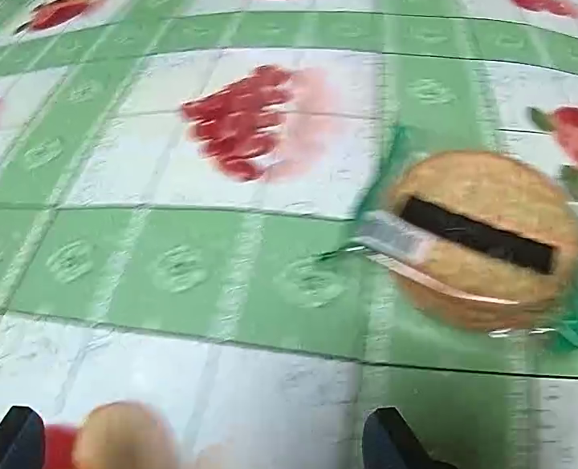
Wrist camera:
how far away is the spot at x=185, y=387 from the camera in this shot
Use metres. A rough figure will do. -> ~0.15 m
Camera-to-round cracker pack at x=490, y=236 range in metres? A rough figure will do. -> ~0.17 m
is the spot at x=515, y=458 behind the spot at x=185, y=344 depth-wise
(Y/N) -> N
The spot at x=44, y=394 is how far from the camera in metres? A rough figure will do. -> ~0.15 m
